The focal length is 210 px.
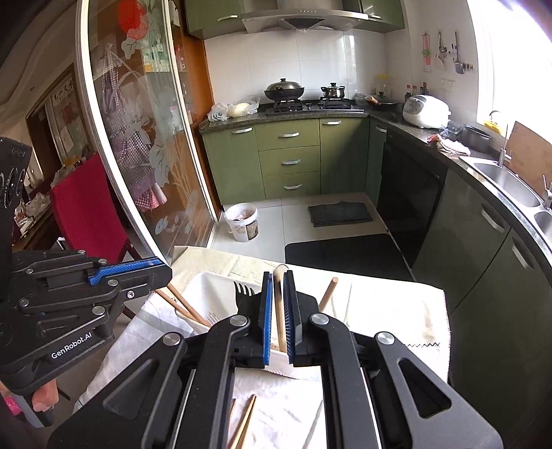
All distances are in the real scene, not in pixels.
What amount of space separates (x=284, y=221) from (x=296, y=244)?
11.45 inches

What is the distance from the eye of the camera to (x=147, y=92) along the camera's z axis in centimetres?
75.2

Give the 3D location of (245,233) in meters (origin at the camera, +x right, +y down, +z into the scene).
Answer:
(-0.209, 0.038, 1.522)

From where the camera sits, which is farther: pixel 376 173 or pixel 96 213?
pixel 376 173

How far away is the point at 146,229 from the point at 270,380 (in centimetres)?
77.7

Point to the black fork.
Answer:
(245, 295)

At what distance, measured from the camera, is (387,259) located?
1232 millimetres

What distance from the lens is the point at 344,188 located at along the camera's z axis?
1.752 m

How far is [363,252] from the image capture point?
131.8cm

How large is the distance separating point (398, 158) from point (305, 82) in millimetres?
1174

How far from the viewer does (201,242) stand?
1.417m

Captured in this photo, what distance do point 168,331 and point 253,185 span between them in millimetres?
1506

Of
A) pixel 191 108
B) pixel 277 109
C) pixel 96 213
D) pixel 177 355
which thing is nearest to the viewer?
pixel 177 355

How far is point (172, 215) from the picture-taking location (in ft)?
3.462

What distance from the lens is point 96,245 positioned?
785 millimetres

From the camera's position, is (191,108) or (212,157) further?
(212,157)

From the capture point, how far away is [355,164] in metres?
1.587

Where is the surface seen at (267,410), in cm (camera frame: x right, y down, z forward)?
(-1.0, 25.8, 21.9)
